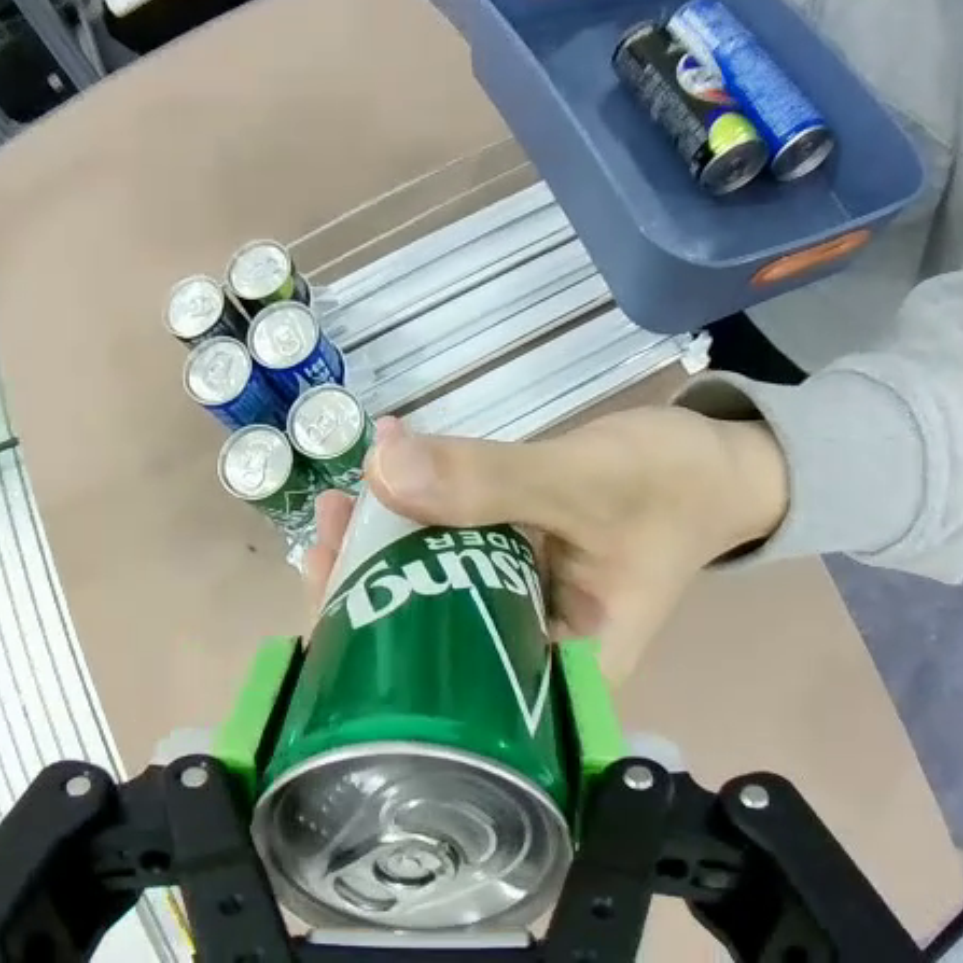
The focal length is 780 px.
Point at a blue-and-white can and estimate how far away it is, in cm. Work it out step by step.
Pixel: (289, 343)
Edge pixels: (263, 372), (322, 332)
Apparent span = sqrt((322 - 263)^2 + (372 - 332)^2) = 71 px
Real span ≈ 4.9 cm
Depth = focal length * real span / apparent span = 780 * 4.9 / 71 = 53.8 cm
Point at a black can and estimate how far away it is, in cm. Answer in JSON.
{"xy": [681, 95], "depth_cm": 40.9}
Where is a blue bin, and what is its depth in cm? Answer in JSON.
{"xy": [681, 283], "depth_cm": 35.8}
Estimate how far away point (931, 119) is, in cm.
35.0
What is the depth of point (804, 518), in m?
0.25
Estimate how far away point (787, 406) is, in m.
0.25
